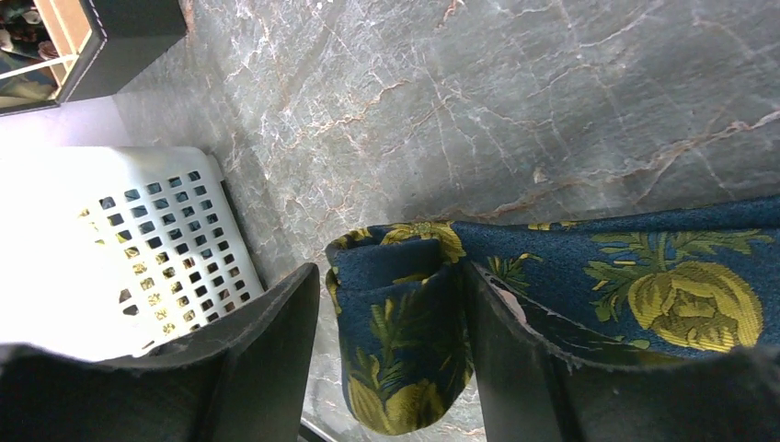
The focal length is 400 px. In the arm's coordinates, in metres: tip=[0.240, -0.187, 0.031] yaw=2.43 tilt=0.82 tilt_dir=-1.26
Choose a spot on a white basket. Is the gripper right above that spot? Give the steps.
White basket: pixel (144, 202)
Where the gripper would land: (431, 246)
Offset right in the picture ≈ -0.176 m
Offset up in the picture ≈ -0.015 m (as if seen from straight overhead; perspective puts the point's pixel above the landing spot)
Picture right, in the arm's axes = (cos(yaw), sin(yaw)) = (cos(2.43), sin(2.43)) = (-0.757, 0.653)
Picture up, in the arm's axes = (-sin(yaw), cos(yaw)) = (-0.653, -0.757)
Move = offset right × picture right + offset up × picture up = -0.176 × (-0.757, 0.653) + (-0.015) × (-0.653, -0.757) = (0.143, -0.104) m
Target = tip + move = (0.240, -0.187) + (0.143, -0.104) = (0.383, -0.291) m
Distance to move = √(0.143² + (-0.104)²) = 0.177 m
Lined up (within 0.02 m)? 0.177 ≥ 0.02, so no
